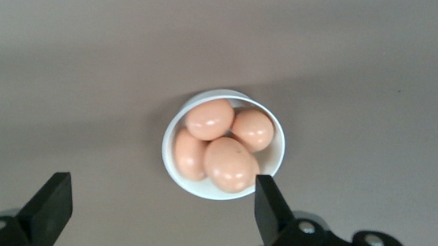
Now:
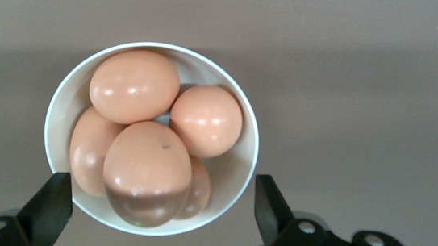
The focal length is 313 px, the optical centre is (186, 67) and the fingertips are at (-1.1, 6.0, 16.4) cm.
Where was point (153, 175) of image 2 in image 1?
[235, 167]
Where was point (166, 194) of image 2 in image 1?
[243, 176]
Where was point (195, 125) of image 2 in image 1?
[248, 136]
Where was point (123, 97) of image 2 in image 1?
[206, 127]
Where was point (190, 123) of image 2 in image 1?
[245, 135]
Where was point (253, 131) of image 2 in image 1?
[280, 133]
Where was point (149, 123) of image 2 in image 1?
[224, 139]
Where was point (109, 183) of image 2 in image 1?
[211, 174]
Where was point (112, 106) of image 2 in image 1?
[201, 132]
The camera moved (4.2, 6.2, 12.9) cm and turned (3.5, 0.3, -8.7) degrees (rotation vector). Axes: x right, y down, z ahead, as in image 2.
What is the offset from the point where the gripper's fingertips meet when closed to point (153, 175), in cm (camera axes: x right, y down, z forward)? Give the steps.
In image 1: (235, 167)
Lens distortion: small
With the camera's turn undone = (235, 167) rotated by (-3.5, -0.3, 8.7) degrees = (217, 195)
Shift in x = 217 − 153 = 64 px
Pixels from centre = 217 − 186 = 31 px
Depth = (focal length × move right − pixels from centre × move ahead) ÷ shift = (313 × 4.2 − 31 × 12.9) ÷ 64 = (1314.6 − 399.9) ÷ 64 = 914.7 ÷ 64 = 14.3 cm
Right of the camera = (x − centre x) × depth ÷ focal length = (153 − 186) × 14.3 ÷ 313 = -1.5 cm
Down from the camera = (y − centre y) × depth ÷ focal length = (175 − 67) × 14.3 ÷ 313 = 4.9 cm
From the fingertips = (right, down, depth) − fingertips = (-1.5, 4.9, 14.3) − (-1.1, 6.0, 16.4) = (-0.4, -1.1, -2.1) cm
Is that point where the fingertips would close? maybe
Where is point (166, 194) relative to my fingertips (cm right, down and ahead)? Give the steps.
In image 1: (243, 176)
Lens distortion: small
With the camera's turn undone = (243, 176) rotated by (-3.5, -0.3, 8.7) degrees = (224, 205)
Shift in x = 224 − 166 = 58 px
Pixels from centre = 224 − 186 = 38 px
Depth = (focal length × move right − pixels from centre × move ahead) ÷ shift = (313 × 4.2 − 38 × 12.9) ÷ 58 = (1314.6 − 490.2) ÷ 58 = 824.4 ÷ 58 = 14.2 cm
Right of the camera = (x − centre x) × depth ÷ focal length = (166 − 186) × 14.2 ÷ 313 = -0.9 cm
Down from the camera = (y − centre y) × depth ÷ focal length = (194 − 67) × 14.2 ÷ 313 = 5.8 cm
From the fingertips = (right, down, depth) − fingertips = (-0.9, 5.8, 14.2) − (-1.1, 6.0, 16.4) = (0.2, -0.2, -2.2) cm
Is that point where the fingertips would close? yes
